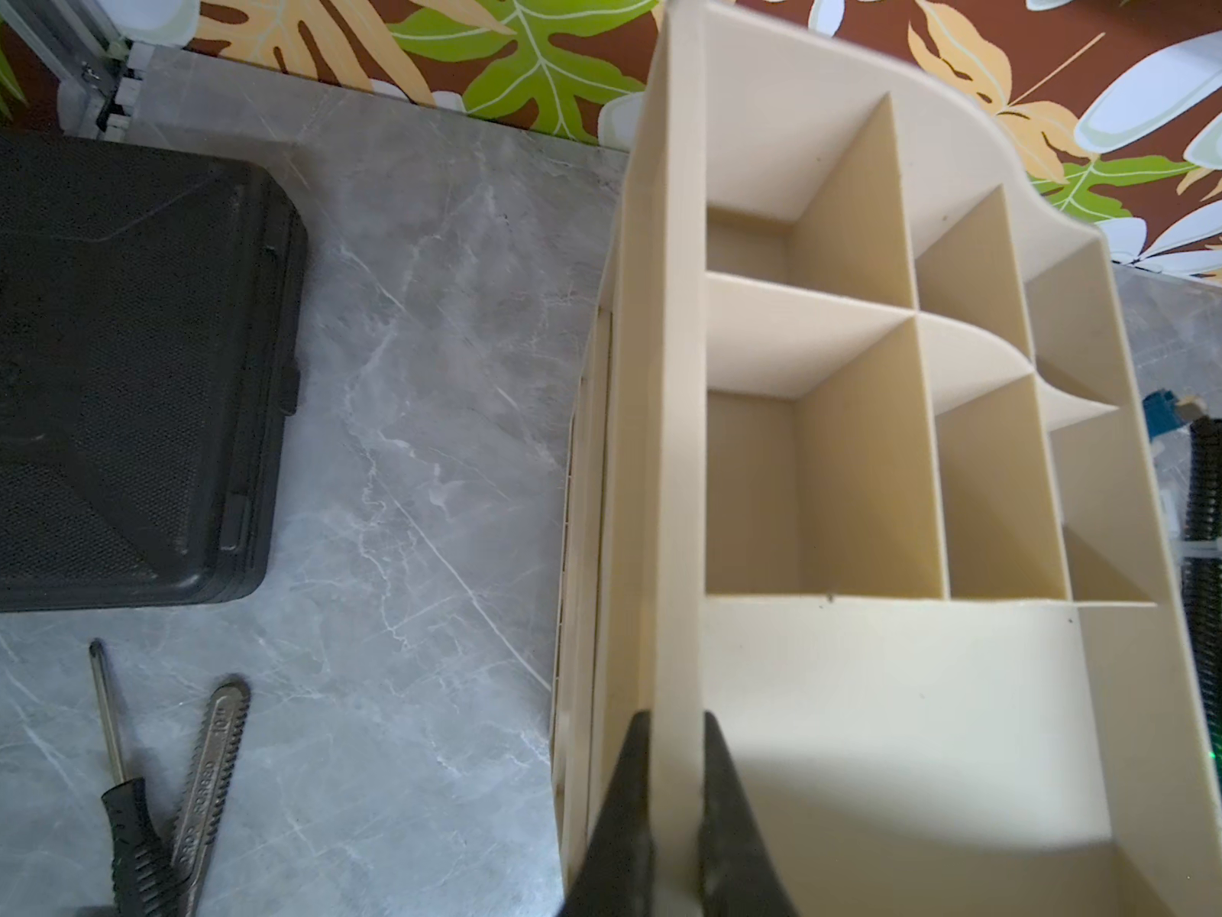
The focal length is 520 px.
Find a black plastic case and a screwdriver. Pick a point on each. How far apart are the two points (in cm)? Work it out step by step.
Black plastic case: at (125, 259), depth ≈ 26.7 cm
Screwdriver: at (146, 883), depth ≈ 24.7 cm
Gap in the image plane ≈ 28.9 cm
Depth gap = 26.7 − 24.7 = 2.0 cm
Distance = √(gap in the image plane² + depth gap²) = √(28.9² + 2.0²) = 29.0 cm
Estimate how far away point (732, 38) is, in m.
0.121
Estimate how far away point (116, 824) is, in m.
0.251
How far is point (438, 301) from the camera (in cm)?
36.8
